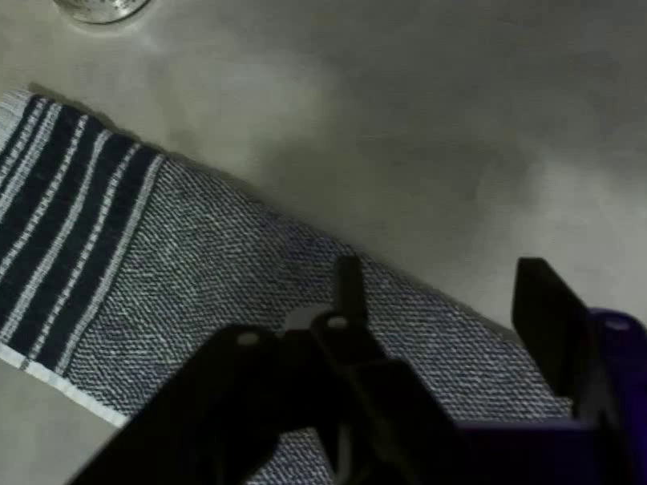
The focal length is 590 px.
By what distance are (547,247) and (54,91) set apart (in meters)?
0.329

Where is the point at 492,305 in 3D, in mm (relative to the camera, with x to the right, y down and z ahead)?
(97, 36, 338)

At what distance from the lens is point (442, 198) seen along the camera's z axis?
1.149 ft

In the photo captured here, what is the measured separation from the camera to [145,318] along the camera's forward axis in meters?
0.350

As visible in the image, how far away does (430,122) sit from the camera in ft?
1.177

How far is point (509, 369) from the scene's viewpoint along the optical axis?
32.7 centimetres

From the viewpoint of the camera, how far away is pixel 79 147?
37.3cm

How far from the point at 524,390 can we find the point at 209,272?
191 mm

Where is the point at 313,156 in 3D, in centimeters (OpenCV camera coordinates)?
(-0.6, -5.3, 36.4)

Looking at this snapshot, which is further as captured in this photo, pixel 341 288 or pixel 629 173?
pixel 629 173

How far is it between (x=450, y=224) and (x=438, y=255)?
2.0 centimetres

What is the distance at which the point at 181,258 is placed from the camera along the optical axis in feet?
1.173

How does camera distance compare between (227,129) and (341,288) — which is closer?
(341,288)

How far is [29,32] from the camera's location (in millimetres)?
403

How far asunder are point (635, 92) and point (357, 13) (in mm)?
178

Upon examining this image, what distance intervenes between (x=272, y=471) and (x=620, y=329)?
24.4 centimetres

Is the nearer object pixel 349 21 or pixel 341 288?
pixel 341 288

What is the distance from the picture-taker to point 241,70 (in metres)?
0.380

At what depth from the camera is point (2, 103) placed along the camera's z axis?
1.285 feet

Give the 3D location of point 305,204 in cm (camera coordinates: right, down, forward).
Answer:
(-1.1, -2.4, 35.9)

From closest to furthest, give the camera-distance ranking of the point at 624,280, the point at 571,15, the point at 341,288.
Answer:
the point at 341,288 < the point at 624,280 < the point at 571,15

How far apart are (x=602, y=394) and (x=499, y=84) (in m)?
0.291

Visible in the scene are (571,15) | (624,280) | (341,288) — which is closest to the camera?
(341,288)
